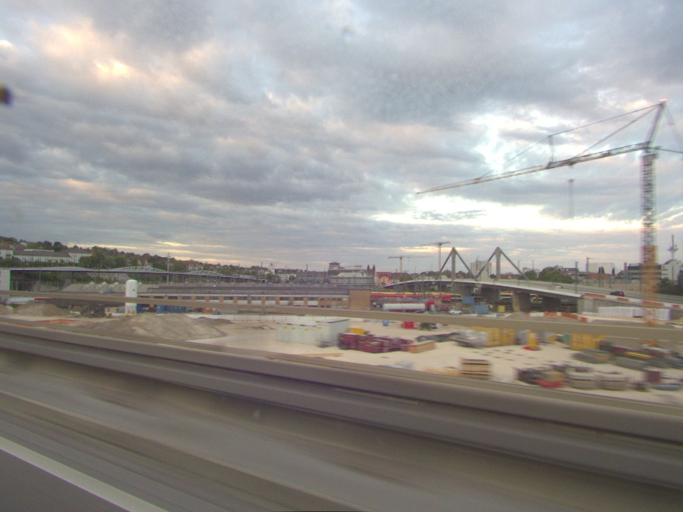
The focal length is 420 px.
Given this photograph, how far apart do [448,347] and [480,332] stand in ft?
15.7

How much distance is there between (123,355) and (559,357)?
5073 centimetres

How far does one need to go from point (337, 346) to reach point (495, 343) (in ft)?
70.4

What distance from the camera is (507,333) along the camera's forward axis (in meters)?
56.8

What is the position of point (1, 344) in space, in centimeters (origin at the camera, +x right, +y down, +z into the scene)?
(-447, 111, 525)

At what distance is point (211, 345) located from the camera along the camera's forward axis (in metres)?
58.3

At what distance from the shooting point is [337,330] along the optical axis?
62787 mm

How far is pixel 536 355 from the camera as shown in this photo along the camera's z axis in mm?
50623

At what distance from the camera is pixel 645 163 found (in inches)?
2466

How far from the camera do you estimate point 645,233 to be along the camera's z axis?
62340 millimetres

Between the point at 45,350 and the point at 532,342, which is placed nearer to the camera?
the point at 45,350

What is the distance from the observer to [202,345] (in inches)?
2236

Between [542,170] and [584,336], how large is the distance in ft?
116

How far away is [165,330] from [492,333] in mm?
46141

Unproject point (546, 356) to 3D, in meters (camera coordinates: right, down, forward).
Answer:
(23.70, 11.24, 50.04)

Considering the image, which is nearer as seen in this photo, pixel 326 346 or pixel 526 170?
pixel 326 346

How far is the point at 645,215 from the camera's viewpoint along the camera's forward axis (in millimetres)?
62465

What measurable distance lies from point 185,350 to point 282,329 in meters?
17.6

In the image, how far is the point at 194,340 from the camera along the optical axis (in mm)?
59801

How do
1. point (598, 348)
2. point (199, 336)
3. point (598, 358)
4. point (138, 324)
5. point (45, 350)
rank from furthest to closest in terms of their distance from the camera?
point (199, 336)
point (138, 324)
point (598, 348)
point (598, 358)
point (45, 350)

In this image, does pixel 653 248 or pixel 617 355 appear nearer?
pixel 617 355

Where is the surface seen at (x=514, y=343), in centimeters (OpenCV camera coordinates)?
(2294, 1129, 5730)

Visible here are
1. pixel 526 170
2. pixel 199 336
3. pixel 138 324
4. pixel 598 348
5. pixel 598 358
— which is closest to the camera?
pixel 598 358
